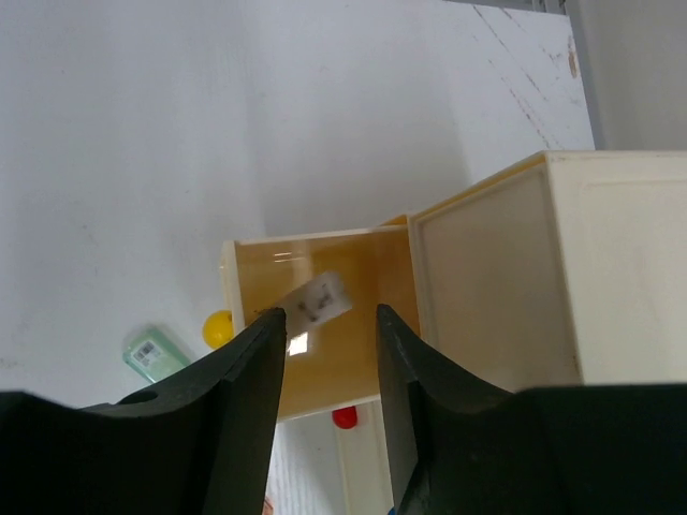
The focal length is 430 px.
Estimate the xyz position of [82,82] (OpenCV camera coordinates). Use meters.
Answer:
(-0.186, -0.126, 0.297)

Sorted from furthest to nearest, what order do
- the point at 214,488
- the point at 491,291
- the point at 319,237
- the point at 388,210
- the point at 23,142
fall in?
the point at 388,210 > the point at 23,142 > the point at 319,237 > the point at 491,291 > the point at 214,488

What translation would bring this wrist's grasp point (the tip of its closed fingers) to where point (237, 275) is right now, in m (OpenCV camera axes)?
(-0.037, -0.013, 0.017)

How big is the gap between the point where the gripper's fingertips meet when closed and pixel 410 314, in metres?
0.056

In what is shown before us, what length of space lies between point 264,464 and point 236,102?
0.291 metres

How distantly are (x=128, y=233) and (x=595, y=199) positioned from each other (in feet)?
0.931

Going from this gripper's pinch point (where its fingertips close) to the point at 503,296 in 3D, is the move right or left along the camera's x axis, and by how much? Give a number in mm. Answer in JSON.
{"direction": "right", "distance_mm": 55}

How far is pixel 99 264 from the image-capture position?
0.287 meters

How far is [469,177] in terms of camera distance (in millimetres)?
394

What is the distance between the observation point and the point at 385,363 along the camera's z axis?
109mm

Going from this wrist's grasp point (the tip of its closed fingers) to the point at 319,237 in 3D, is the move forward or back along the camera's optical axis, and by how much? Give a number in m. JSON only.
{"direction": "forward", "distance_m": 0.034}

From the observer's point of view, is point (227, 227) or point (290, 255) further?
point (227, 227)

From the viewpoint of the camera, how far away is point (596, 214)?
0.384 ft

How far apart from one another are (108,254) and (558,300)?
0.924 ft

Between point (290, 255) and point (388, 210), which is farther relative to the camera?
point (388, 210)

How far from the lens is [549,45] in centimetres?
44.7

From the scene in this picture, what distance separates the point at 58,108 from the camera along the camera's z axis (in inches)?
11.42

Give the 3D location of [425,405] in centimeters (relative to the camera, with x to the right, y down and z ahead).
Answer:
(1.2, 2.2, 6.6)

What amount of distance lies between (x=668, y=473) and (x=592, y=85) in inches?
21.77

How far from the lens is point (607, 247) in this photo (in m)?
0.117

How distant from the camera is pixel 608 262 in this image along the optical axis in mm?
117

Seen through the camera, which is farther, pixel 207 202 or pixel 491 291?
pixel 207 202

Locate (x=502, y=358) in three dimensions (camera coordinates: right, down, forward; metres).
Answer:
(0.051, 0.032, 0.137)

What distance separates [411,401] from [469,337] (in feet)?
0.293

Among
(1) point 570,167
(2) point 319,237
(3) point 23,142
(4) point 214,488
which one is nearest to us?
(4) point 214,488

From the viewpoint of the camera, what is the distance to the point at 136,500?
51 mm
